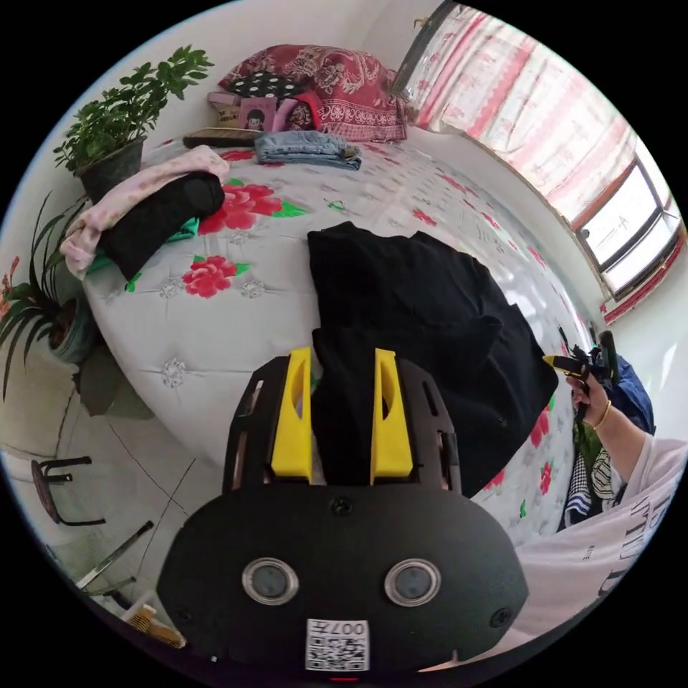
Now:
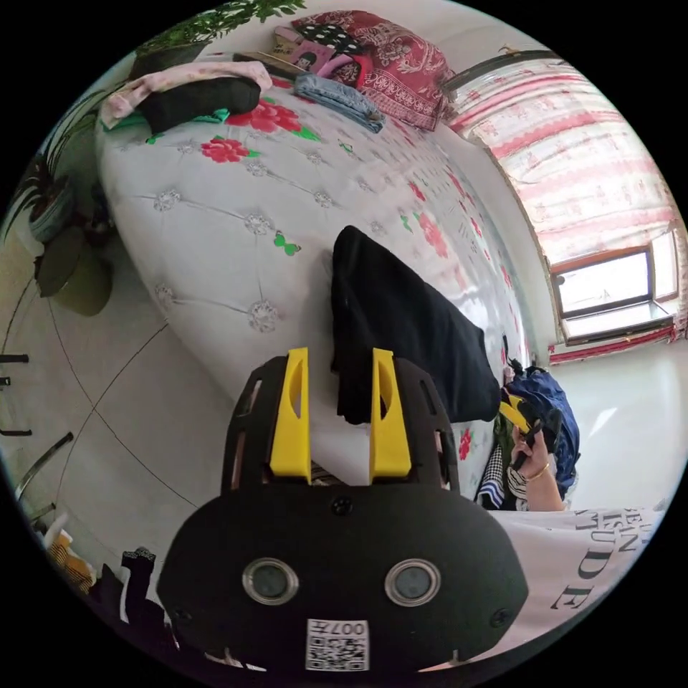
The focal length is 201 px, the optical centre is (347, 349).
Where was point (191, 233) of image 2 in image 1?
[215, 406]
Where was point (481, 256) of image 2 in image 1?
[508, 251]
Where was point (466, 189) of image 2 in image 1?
[463, 183]
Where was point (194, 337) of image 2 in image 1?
hidden
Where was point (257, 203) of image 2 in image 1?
[268, 337]
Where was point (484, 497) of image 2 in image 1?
[571, 512]
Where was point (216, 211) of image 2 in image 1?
[229, 368]
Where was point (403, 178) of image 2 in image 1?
[405, 209]
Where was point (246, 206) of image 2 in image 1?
[258, 347]
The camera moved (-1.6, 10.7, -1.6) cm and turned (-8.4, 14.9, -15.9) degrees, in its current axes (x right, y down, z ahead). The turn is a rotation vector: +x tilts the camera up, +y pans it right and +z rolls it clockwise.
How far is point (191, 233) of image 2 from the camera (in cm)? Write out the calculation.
Match in image 1: (215, 406)
Lens distortion: too large to triangulate
Depth ≈ 14.5 cm
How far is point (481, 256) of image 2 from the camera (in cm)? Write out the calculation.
Match in image 1: (508, 251)
Lens distortion: too large to triangulate
Depth ≈ 77.1 cm
